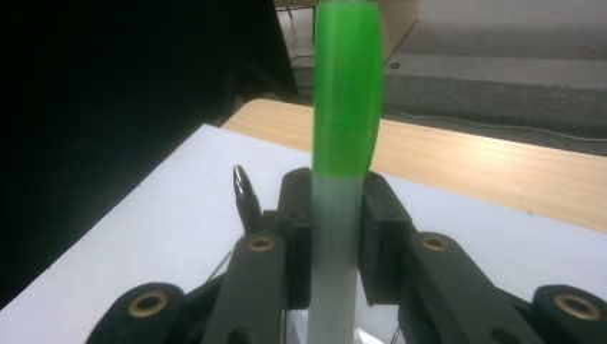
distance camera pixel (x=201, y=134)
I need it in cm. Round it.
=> 43 cm
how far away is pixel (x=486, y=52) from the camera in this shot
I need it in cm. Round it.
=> 153 cm
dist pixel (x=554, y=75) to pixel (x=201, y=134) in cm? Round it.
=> 153 cm
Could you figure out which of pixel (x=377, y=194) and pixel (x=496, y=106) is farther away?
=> pixel (x=496, y=106)
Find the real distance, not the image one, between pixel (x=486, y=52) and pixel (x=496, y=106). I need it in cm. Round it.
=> 42 cm
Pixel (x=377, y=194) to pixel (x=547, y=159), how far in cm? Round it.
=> 30 cm
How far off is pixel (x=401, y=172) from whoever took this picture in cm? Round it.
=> 33 cm
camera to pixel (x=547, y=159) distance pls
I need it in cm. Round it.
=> 29 cm
